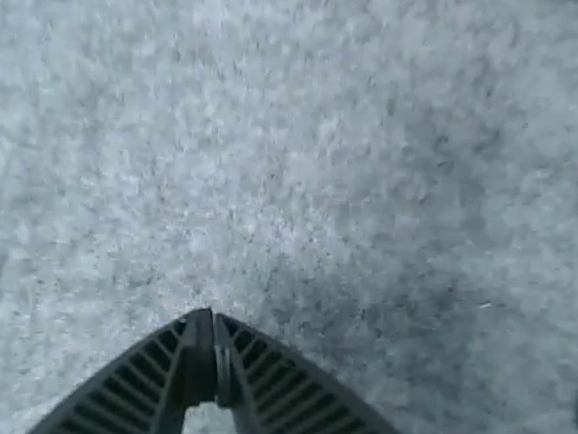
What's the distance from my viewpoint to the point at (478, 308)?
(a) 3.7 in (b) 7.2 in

b

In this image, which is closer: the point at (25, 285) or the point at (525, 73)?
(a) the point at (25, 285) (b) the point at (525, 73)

a

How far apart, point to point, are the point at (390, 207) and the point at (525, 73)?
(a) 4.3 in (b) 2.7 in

b

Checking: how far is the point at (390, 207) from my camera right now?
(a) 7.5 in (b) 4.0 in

a

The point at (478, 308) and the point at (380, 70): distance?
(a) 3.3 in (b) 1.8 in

a

